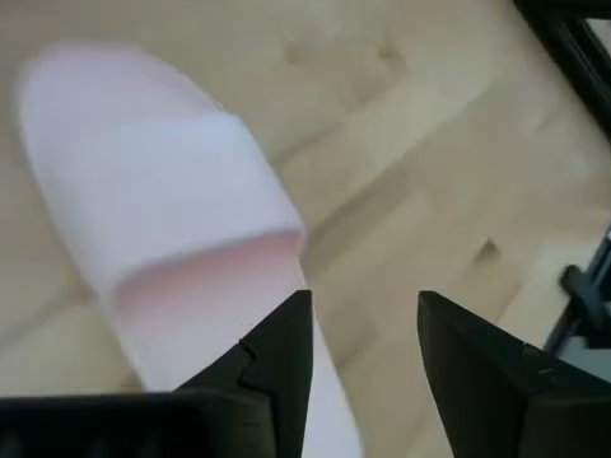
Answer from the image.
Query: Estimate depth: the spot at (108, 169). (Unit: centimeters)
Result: ~20.3 centimeters
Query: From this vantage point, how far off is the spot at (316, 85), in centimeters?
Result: ~29.3 centimeters
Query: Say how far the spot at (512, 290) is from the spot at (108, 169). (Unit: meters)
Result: ~0.299 meters
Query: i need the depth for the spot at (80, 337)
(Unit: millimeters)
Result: ~191 millimeters
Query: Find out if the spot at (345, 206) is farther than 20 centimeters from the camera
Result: Yes
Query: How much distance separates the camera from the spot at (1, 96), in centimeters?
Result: ~20.5 centimeters
